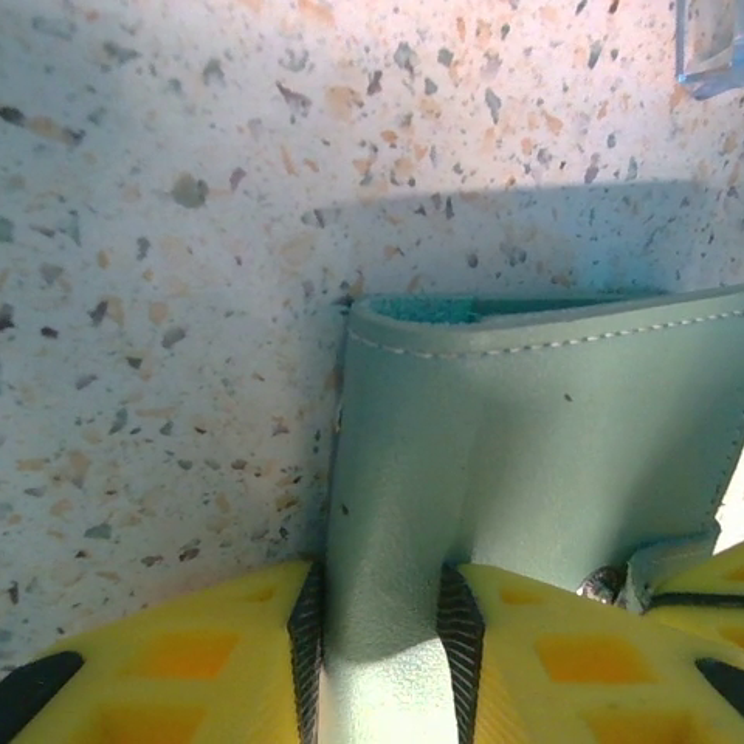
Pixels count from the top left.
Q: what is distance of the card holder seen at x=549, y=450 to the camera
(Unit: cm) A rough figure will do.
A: 8 cm.
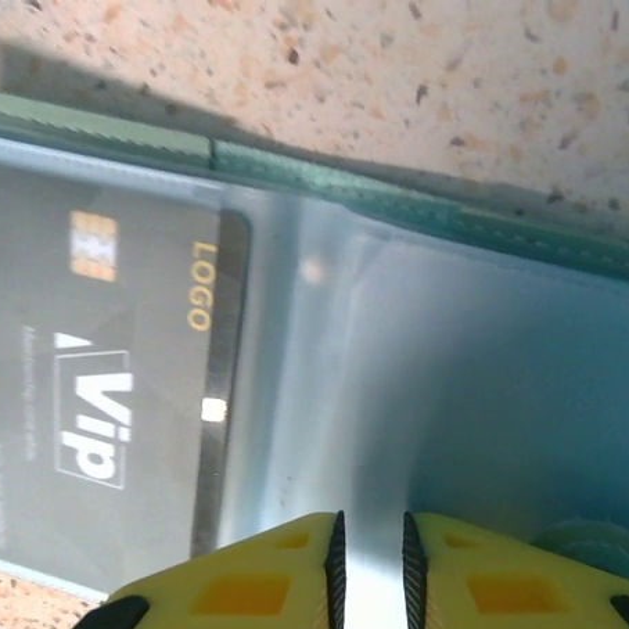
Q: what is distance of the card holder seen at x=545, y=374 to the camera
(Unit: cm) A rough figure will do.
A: 8 cm.
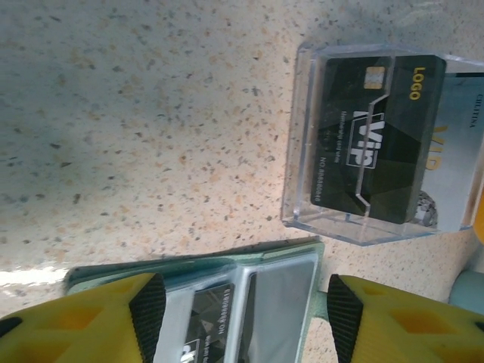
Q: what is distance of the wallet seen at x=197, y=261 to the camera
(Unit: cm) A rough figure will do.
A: 15 cm.
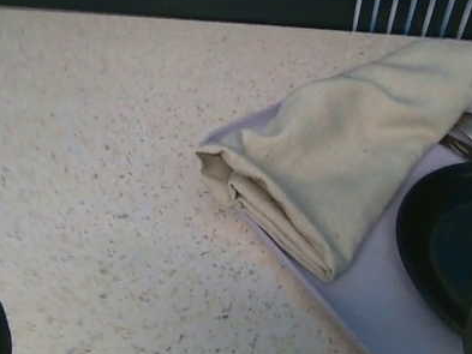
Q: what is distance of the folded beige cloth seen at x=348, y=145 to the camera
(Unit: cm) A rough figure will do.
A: 34 cm.
